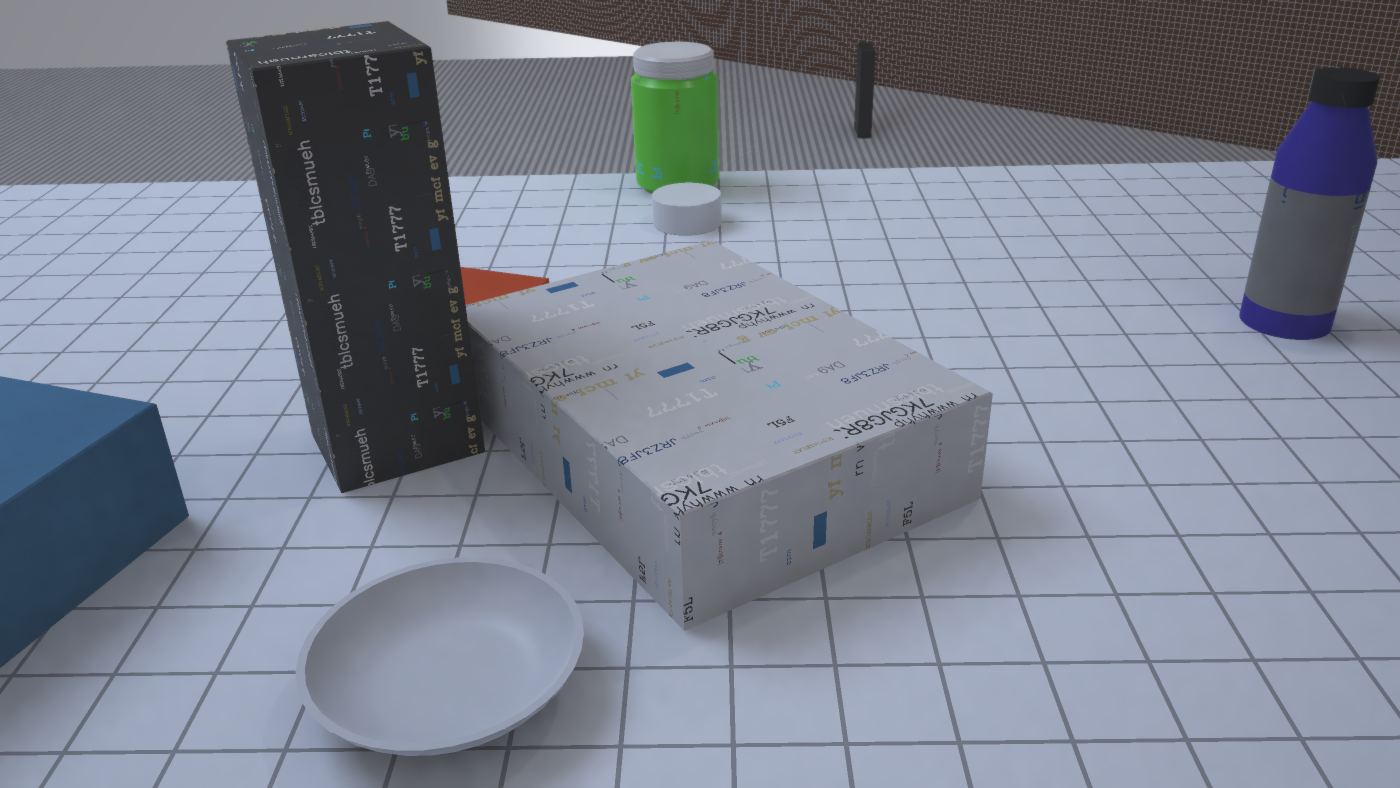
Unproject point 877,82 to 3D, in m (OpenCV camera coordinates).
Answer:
(0.703, -1.233, 4.525)

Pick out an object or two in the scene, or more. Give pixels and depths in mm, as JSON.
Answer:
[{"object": "cylinder", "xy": [686, 208], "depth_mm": 776}, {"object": "bottle", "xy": [1313, 209], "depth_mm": 595}]

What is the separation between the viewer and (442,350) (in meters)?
0.511

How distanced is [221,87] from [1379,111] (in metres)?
4.255

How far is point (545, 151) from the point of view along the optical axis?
3.866 meters

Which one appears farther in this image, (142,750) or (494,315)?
(494,315)

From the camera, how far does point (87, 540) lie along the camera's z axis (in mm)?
451

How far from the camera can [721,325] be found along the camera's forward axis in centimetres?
53.6

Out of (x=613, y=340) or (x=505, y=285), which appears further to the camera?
(x=505, y=285)

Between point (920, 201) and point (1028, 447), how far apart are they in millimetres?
339

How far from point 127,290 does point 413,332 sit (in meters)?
0.329

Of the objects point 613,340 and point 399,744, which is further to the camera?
point 613,340

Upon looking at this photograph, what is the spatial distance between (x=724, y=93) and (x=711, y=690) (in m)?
4.268

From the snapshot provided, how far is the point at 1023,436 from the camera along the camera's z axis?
0.548 m

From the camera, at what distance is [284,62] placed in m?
0.432

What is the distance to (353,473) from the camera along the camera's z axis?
515mm

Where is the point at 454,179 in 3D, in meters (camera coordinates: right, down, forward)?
(-0.194, -0.169, 0.902)

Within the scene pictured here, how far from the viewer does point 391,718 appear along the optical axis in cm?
39.0
